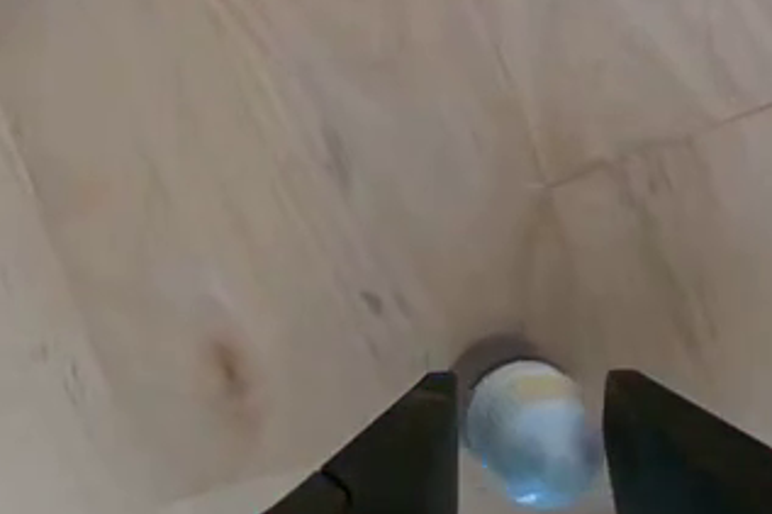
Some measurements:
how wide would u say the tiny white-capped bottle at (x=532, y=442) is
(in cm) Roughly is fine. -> 2 cm.
